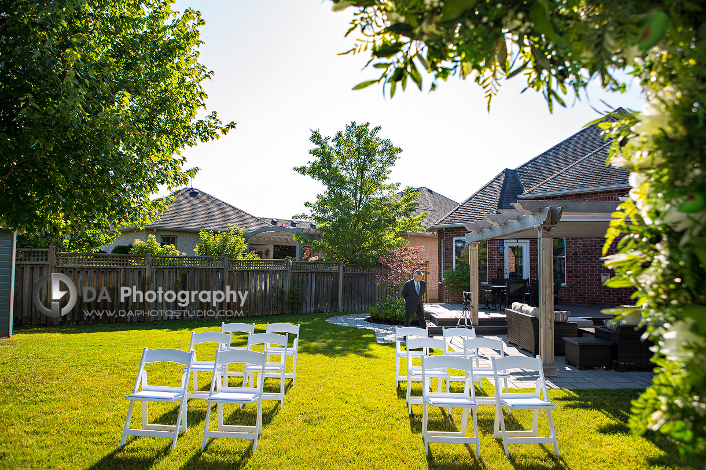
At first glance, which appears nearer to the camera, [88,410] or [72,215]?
[88,410]

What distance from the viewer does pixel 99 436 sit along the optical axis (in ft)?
15.7

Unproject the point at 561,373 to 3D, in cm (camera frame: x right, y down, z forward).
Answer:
(396, 264, 763)

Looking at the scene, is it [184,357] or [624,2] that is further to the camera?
[184,357]

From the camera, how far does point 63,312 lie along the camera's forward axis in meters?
12.4

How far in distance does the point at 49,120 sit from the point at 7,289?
281 inches

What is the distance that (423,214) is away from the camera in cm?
1838

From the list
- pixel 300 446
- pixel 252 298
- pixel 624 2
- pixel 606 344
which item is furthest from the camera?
pixel 252 298

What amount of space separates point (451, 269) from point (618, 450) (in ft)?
44.9

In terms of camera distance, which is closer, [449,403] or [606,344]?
[449,403]

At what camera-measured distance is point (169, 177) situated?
316 inches

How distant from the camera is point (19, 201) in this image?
19.4 ft

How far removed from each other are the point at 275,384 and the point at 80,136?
492 cm

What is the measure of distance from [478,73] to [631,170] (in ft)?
2.20

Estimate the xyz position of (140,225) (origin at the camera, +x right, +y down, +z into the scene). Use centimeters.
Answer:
(-411, -19, 775)

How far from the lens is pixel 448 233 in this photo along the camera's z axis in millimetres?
18578

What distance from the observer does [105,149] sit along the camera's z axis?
5699mm

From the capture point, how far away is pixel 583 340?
8047 mm

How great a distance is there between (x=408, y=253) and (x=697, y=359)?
15106 mm

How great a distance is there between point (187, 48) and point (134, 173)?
3.60 m

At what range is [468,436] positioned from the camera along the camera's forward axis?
15.9 ft

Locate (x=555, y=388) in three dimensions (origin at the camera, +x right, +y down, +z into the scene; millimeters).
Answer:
(3375, 2559, 6691)

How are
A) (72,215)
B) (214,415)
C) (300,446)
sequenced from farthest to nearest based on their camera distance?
1. (72,215)
2. (214,415)
3. (300,446)
